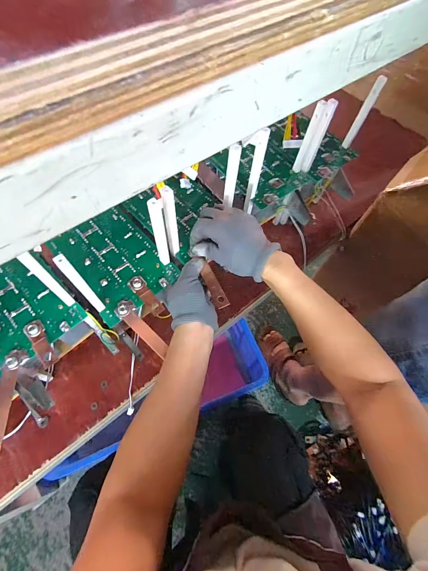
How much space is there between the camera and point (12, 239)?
0.389ft

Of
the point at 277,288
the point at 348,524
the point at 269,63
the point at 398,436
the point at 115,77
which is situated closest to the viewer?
the point at 115,77

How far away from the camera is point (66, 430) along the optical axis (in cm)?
47.7

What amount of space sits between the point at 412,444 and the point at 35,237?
341mm

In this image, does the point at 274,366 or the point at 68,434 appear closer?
the point at 68,434

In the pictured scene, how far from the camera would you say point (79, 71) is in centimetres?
9.3

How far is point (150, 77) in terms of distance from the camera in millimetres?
110

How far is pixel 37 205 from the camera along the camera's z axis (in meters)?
0.114

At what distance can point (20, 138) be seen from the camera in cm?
9.7

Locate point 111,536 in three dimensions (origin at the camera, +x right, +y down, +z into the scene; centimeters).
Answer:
(-9.7, 23.8, 26.3)

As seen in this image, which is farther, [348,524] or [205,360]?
[348,524]

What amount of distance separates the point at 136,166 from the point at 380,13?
185 mm

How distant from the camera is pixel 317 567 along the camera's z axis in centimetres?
23.7

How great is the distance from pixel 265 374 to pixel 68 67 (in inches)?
31.12

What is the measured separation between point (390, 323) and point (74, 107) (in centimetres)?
45.7

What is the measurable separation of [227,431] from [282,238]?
632mm

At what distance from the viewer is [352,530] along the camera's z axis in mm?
708

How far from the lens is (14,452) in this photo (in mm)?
452

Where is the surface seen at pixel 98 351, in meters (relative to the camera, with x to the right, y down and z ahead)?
(-0.217, 0.125, 0.520)

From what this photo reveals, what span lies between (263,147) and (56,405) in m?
0.550

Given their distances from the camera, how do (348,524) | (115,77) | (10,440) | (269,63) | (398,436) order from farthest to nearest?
(348,524) → (10,440) → (398,436) → (269,63) → (115,77)

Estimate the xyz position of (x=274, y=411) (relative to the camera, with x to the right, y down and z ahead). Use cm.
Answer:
(20.0, 41.9, 92.0)

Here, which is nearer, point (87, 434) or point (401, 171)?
point (87, 434)
